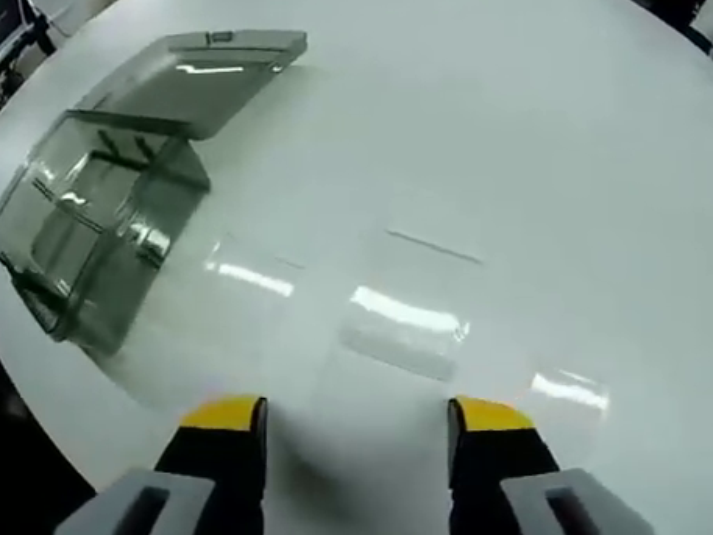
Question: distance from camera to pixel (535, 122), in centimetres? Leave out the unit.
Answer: 18.4

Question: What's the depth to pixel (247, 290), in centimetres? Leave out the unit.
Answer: 14.6

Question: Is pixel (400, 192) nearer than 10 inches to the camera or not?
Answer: yes

